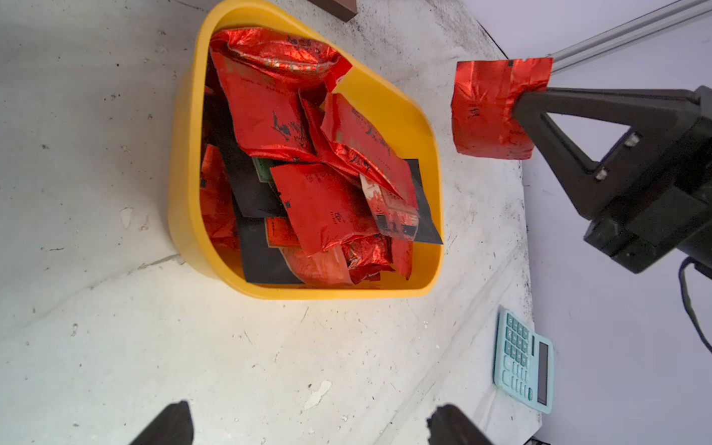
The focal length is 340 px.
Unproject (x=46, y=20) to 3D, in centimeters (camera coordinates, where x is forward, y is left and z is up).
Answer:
(16.4, 16.5, 10.1)

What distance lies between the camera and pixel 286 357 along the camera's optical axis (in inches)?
10.11

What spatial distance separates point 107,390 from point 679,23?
952 mm

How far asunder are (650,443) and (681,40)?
65.3 centimetres

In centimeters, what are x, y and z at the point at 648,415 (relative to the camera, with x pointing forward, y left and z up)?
(63.8, -49.6, -31.1)

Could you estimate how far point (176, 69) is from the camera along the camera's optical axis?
0.709 ft

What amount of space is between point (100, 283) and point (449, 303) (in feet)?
1.321

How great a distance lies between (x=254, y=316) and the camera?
0.240 metres

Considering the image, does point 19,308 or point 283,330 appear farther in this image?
point 283,330

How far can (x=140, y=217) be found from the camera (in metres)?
0.188

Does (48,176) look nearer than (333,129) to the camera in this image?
Yes

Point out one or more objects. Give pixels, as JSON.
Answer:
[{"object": "yellow box", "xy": [181, 184]}]

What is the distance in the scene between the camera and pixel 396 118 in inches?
12.99

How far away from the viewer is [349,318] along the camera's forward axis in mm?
316

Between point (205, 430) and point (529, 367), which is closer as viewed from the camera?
point (205, 430)

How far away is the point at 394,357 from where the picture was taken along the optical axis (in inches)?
14.31

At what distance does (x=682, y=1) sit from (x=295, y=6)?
71.9 cm

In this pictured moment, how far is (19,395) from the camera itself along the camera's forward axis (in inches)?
5.45
